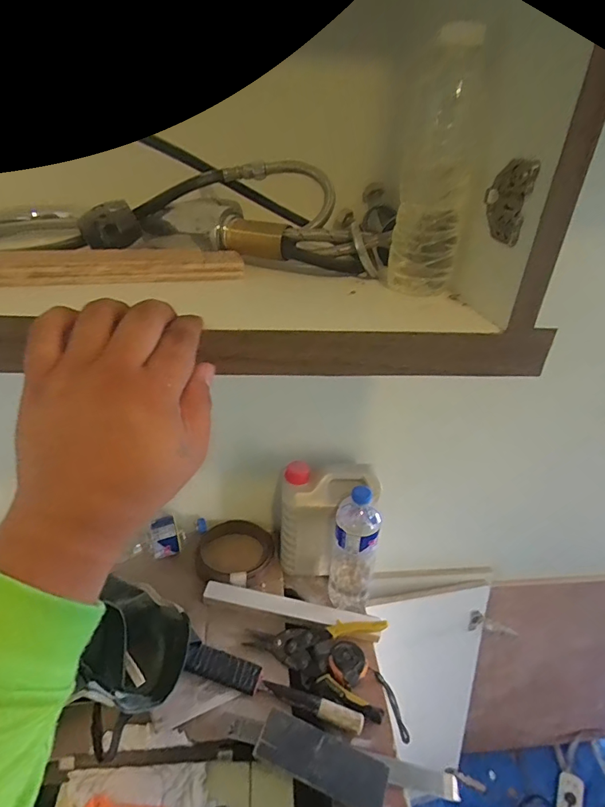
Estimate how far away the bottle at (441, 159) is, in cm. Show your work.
Edge pixels: (455, 22), (422, 296)
Physical size parallel to the image plane ≈ 22.2 cm
Size in the image = √((455 − 422)² + (296 − 22)²) = 276 px
Focal length ≈ 440 px
Distance from the camera = focal length × physical size ÷ size in the image = 440 × 22.2 ÷ 276 = 35.4 cm
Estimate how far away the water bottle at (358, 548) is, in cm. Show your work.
Edge pixels: (363, 485), (342, 610)
Physical size parallel to the image plane ≈ 22.4 cm
Size in the image = √((363 − 342)² + (610 − 485)²) = 127 px
Distance from the camera = focal length × physical size ÷ size in the image = 440 × 22.4 ÷ 127 = 77.6 cm
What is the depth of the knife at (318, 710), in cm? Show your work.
Edge pixels: (259, 684), (363, 727)
Physical size parallel to the image plane ≈ 16.9 cm
Size in the image = √((363 − 259)² + (727 − 684)²) = 113 px
Distance from the camera = focal length × physical size ÷ size in the image = 440 × 16.9 ÷ 113 = 65.8 cm
